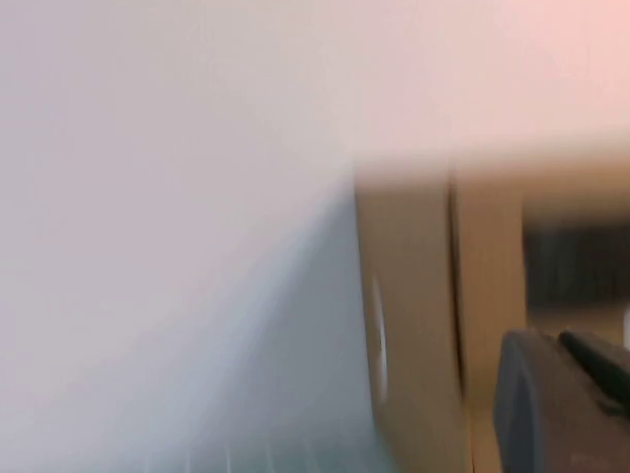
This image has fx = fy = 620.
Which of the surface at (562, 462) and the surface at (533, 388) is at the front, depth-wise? the surface at (562, 462)
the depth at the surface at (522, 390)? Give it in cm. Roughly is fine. about 10 centimetres
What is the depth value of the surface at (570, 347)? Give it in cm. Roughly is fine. about 11 centimetres
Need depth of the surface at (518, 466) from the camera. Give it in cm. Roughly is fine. about 10 centimetres
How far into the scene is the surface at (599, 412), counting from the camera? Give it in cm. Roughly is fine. about 8 centimetres
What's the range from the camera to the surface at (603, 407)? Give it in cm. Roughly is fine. about 9 centimetres
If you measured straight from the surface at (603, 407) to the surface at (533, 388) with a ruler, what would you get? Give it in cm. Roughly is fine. about 1 centimetre
